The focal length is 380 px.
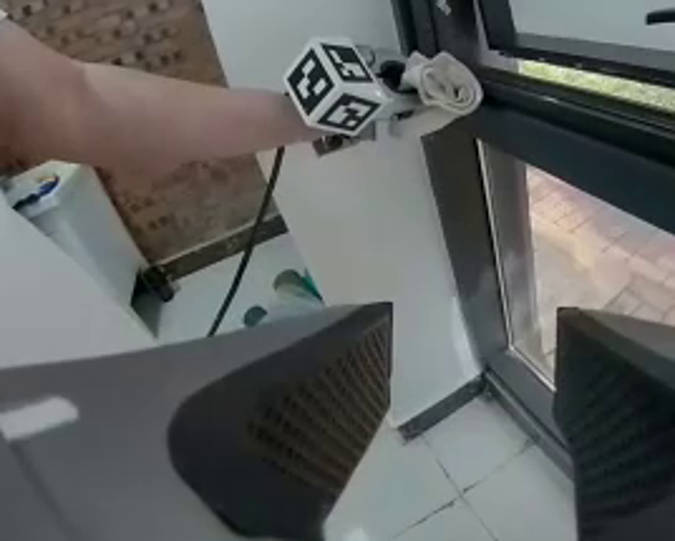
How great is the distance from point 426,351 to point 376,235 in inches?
13.88

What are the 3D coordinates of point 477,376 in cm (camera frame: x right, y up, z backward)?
(34.7, -29.6, -100.5)

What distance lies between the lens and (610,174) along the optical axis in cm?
25.7

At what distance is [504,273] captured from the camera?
0.80 meters

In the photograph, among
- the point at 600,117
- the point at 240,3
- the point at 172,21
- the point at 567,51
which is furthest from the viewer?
the point at 172,21

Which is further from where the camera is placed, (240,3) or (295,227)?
(295,227)

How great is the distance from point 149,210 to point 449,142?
1.57 meters

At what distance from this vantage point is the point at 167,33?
1.36m

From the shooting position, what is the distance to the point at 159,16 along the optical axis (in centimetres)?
132.0

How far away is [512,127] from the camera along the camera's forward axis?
356mm

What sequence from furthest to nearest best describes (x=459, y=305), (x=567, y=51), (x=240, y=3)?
1. (x=459, y=305)
2. (x=240, y=3)
3. (x=567, y=51)

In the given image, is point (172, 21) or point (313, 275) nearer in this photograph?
point (313, 275)

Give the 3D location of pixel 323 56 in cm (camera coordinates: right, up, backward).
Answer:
(-2.4, 19.7, -33.2)

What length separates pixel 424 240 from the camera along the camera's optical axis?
2.394ft

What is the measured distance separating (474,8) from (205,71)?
136.0 centimetres

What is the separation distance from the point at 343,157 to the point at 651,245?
4.226ft

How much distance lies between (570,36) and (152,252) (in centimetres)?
195.2

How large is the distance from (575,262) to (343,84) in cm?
131.4

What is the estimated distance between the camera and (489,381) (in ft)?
3.18

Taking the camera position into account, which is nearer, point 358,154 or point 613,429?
point 613,429

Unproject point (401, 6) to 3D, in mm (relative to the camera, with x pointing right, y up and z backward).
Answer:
(68, 357, -435)

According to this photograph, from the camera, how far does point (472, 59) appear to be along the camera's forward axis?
0.48 m

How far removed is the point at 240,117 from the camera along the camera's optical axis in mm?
390
